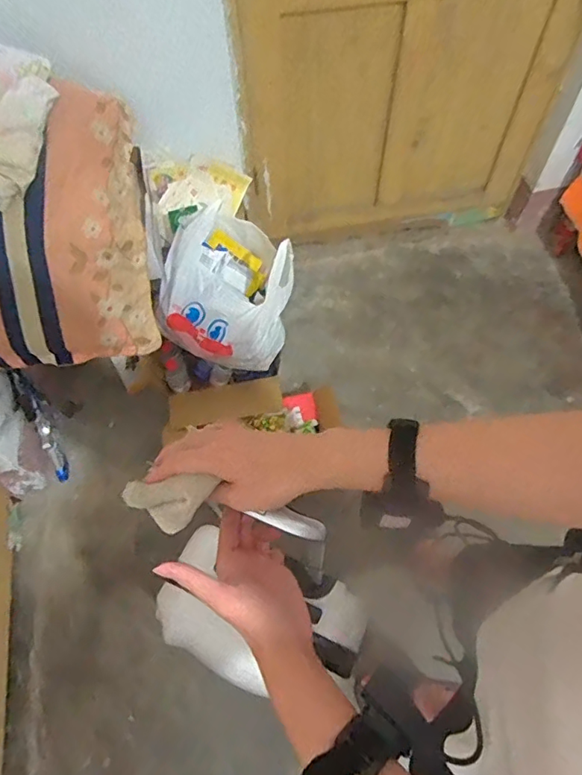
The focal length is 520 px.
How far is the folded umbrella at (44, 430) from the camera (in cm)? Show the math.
Opposite edges: (5, 369), (69, 478)
Physical size ≈ 35.4 cm
Size in pixels = √((69 − 5)² + (478 − 369)²) = 126 px
Depth = focal length × physical size / size in pixels = 520 × 35.4 / 126 = 146.1 cm
